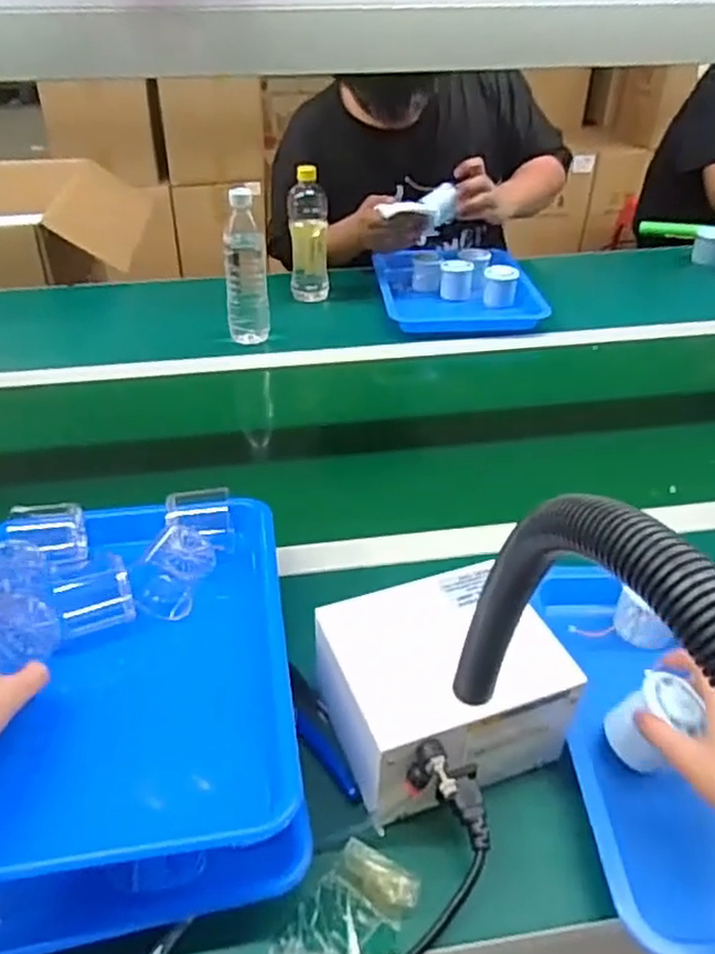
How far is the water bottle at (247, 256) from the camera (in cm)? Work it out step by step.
Edge pixels: (240, 186), (250, 346)
Physical span: about 24.1 cm
Apparent span = sqrt((250 - 240)^2 + (346 - 186)^2) = 160 px
Focal length: about 720 px
Distance from the camera = focal length * physical span / apparent span = 720 * 24.1 / 160 = 108.5 cm
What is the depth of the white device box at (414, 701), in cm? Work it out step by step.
Edge pixels: (332, 725), (559, 641)
Physical span: about 18.4 cm
Apparent span = sqrt((559 - 332)^2 + (725 - 641)^2) = 242 px
Distance from the camera = focal length * physical span / apparent span = 720 * 18.4 / 242 = 54.7 cm
